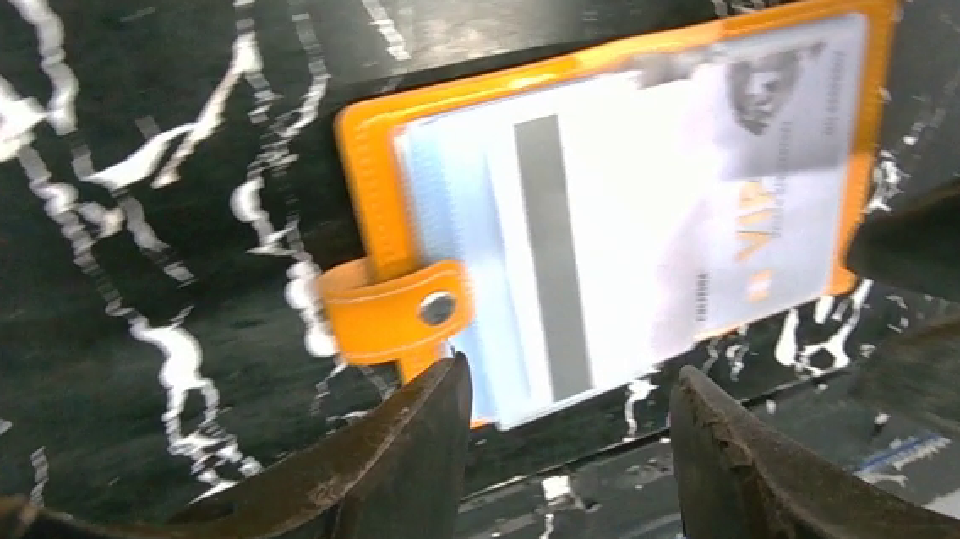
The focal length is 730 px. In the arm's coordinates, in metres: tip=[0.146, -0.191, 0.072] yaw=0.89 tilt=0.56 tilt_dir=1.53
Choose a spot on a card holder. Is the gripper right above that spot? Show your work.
Card holder: at (360, 159)
Spot straight below the gripper: (488, 273)
Error right in the image ~ -0.026 m
Error up in the image ~ 0.033 m
Image right, in the arm's axes = (cos(yaw), sin(yaw)) = (cos(0.89), sin(0.89)) = (0.629, 0.777)
Image up, in the arm's axes = (-sin(yaw), cos(yaw)) = (-0.777, 0.629)
Move = error right * image right + error up * image up = -0.026 * (0.629, 0.777) + 0.033 * (-0.777, 0.629) = (-0.042, 0.001) m
New position = tip + move = (0.146, -0.191) + (-0.042, 0.001) = (0.104, -0.190) m
Length of the move = sqrt((-0.042)**2 + 0.001**2) = 0.042 m
Lined up (within 0.02 m)? 0.042 >= 0.02, so no
